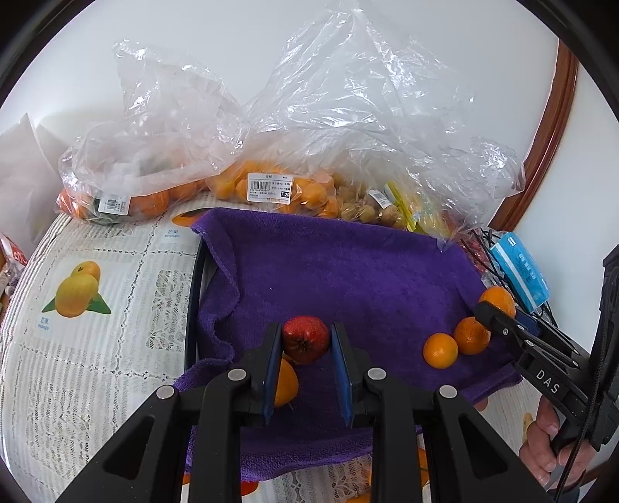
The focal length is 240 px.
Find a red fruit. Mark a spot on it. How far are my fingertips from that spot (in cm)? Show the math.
Where the fingertips would meet: at (305, 330), depth ≈ 13.1 cm
Red fruit: at (306, 339), depth ≈ 10.9 cm
Forward = object depth − fingertip depth = 10.9 − 13.1 = -2.2 cm
Right of the fingertips ≈ 0.1 cm
Down from the fingertips ≈ -0.1 cm
Total distance = √(forward² + right² + down²) = √((-2.2)² + 0.1² + (-0.1)²) = 2.2 cm
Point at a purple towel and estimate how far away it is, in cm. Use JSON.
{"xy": [394, 290], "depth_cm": 24.7}
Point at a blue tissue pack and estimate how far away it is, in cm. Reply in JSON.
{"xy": [503, 252], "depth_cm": 33.5}
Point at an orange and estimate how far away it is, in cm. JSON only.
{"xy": [439, 348], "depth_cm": 17.6}
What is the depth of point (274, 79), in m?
0.159
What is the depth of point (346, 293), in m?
0.225
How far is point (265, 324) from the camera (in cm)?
18.0
